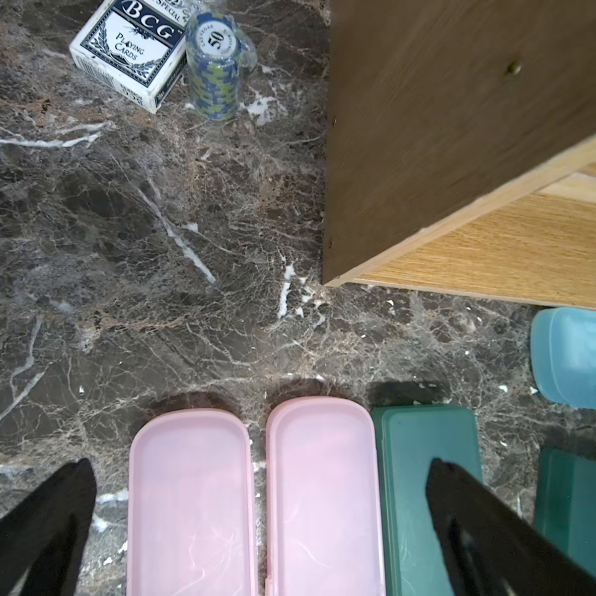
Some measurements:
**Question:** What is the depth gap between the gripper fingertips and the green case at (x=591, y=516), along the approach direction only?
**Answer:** 0.081 meters.

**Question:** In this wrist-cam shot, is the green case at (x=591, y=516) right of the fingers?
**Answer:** Yes.

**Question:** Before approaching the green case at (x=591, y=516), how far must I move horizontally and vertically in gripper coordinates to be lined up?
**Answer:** Right 0.230 meters and down 0.153 meters.

